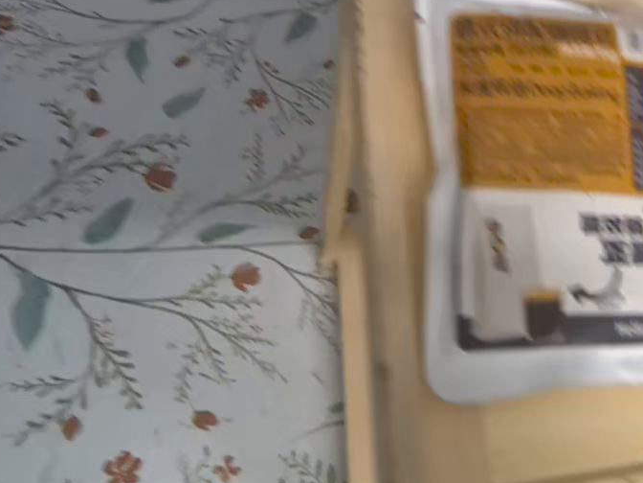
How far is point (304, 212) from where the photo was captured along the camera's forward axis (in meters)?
0.42

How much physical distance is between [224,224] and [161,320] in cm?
5.9

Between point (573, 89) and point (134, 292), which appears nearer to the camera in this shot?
point (573, 89)

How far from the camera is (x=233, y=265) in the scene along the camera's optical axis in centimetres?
40.3

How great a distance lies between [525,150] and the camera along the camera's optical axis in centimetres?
16.9

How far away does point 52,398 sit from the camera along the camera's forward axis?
1.229 ft

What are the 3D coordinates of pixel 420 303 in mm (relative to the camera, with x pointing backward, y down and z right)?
(-162, 14, 25)

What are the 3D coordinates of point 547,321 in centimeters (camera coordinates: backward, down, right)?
(-15.7, 2.0, 5.7)

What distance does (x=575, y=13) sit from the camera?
0.18m

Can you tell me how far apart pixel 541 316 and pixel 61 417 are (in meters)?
0.28

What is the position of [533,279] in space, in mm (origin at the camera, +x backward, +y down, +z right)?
(-160, 9, 54)

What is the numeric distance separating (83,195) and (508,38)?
29.4 centimetres

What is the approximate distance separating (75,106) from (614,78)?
0.34 m

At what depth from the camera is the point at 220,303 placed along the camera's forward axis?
395 millimetres

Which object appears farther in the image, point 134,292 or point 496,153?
point 134,292

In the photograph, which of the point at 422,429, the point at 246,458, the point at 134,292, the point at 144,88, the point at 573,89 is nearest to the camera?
the point at 422,429

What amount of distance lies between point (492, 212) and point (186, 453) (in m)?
0.25

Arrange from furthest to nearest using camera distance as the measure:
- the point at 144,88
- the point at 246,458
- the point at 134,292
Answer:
the point at 144,88 > the point at 134,292 > the point at 246,458

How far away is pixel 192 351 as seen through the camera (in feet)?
1.26

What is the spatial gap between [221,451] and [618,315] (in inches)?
9.92

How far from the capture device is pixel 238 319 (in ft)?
1.28

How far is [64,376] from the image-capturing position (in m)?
0.38

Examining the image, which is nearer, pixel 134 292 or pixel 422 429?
pixel 422 429
